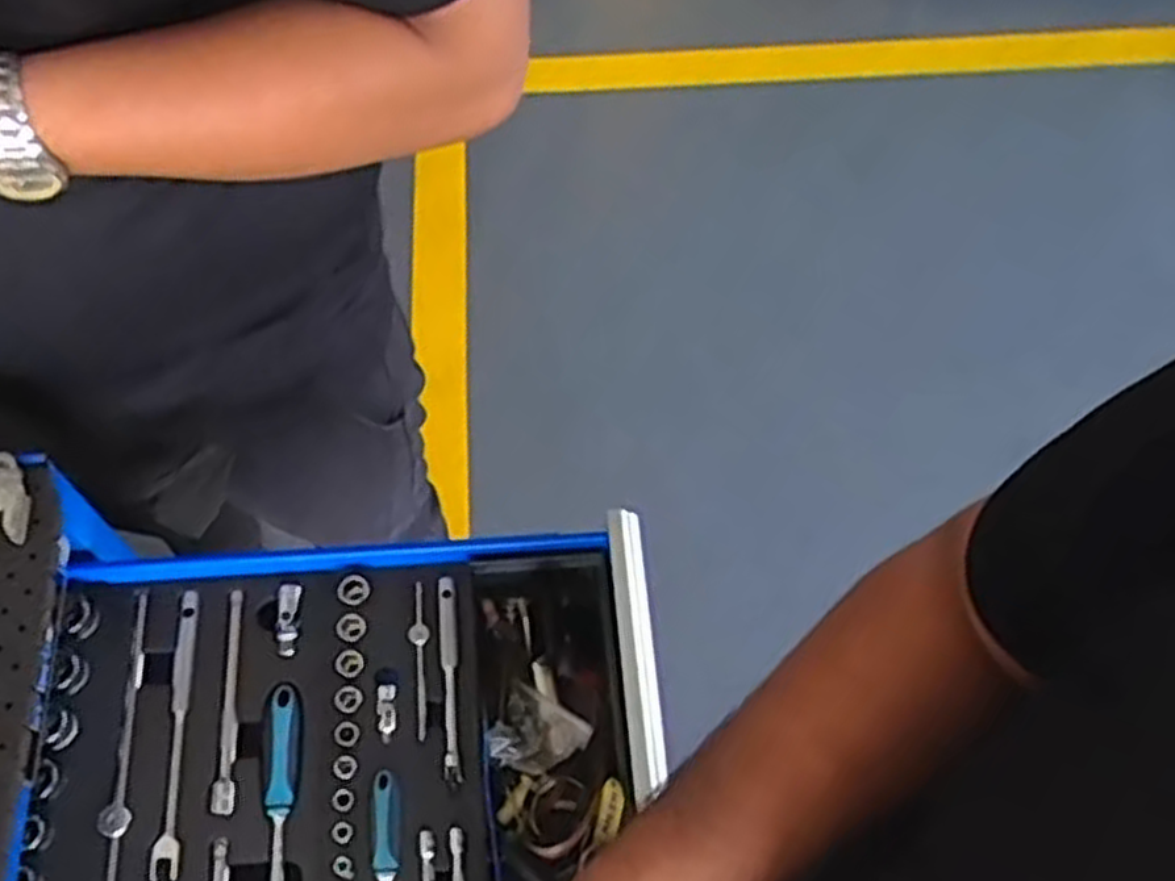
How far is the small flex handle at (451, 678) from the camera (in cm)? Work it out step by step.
Endpoints: (446, 575), (454, 783)
Actual span ≈ 13.3 cm
Span in pixels = √((454 - 446)² + (783 - 575)²) = 208 px
Focal length ≈ 990 px
Depth = focal length × actual span / span in pixels = 990 × 13.3 / 208 = 63.3 cm
